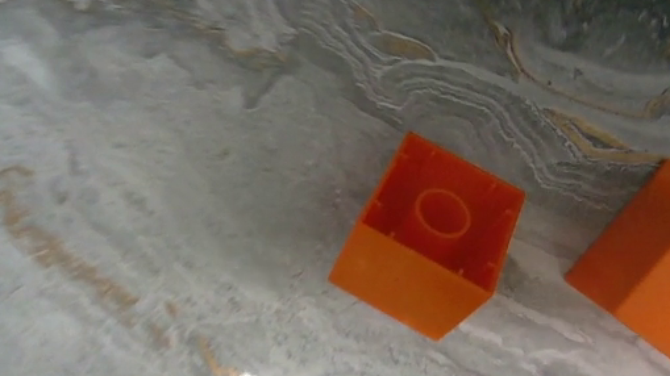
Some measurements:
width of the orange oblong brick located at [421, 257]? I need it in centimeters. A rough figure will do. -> Approx. 3 cm
